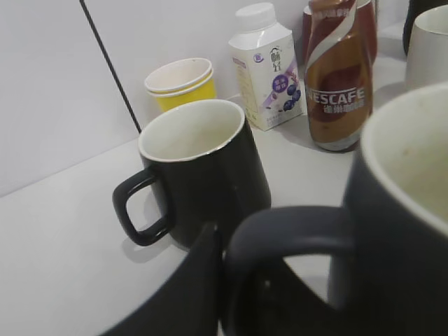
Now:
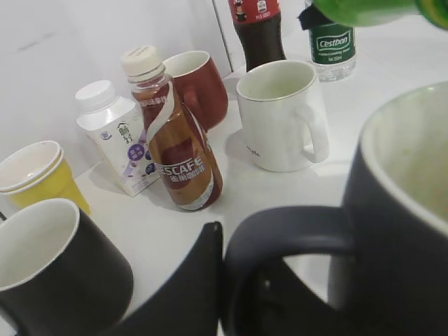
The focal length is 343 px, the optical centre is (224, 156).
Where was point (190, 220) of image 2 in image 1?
[329, 161]
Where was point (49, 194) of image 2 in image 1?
hidden
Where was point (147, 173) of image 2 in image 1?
[284, 109]
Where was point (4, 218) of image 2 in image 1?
[140, 130]
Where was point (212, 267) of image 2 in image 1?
on the gripper
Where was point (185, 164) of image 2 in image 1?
[346, 93]
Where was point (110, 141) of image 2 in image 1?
[260, 65]
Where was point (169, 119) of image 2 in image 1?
[341, 39]
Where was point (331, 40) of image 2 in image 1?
out of view
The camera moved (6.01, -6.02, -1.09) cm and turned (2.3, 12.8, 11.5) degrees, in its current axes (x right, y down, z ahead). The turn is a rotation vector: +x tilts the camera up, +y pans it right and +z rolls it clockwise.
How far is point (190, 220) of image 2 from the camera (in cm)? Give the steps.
In image 1: (329, 161)
Lens distortion: small
Corrected for the turn = (329, 161) rotated by (-2.3, -12.8, -11.5) degrees = (250, 162)
Shift in x = 250 - 190 = 60 px
Pixels from centre = 250 - 224 = 26 px
Depth = (focal length * move right - pixels from centre * move ahead) / shift = (343 * 6.01 - 26 * (-1.09)) / 60 = (2061.43 - (-28.34)) / 60 = 2089.77 / 60 = 34.8 cm
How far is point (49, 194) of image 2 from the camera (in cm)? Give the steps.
In image 1: hidden, so can't triangulate
Depth ≈ 34.0 cm
